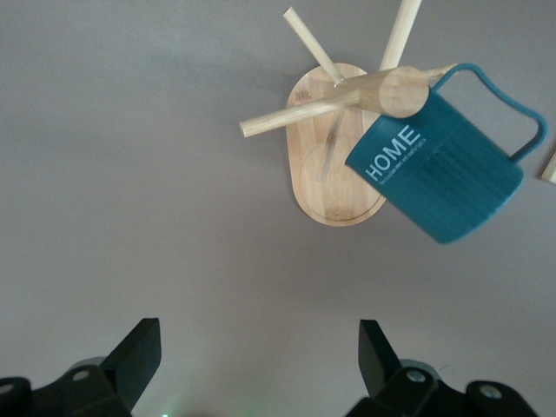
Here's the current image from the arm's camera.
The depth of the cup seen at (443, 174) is 8.4 inches.
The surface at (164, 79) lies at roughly 17.1 inches from the camera.
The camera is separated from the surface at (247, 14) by 16.1 inches.
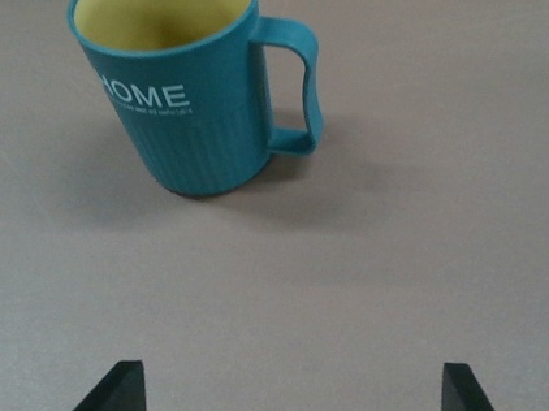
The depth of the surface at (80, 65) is 14.2 inches.
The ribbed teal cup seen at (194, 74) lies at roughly 8.4 inches from the camera.
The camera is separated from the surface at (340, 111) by 12.1 inches.
